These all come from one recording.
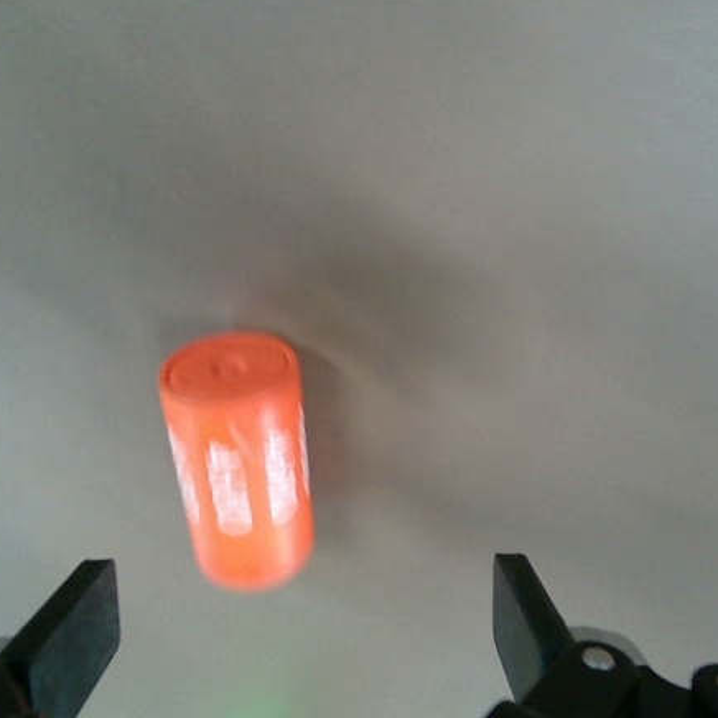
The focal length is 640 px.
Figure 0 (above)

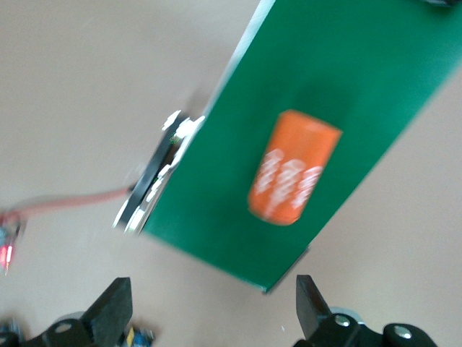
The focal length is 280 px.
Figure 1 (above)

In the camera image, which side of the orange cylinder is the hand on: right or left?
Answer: left
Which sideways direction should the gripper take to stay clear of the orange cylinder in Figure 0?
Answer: right
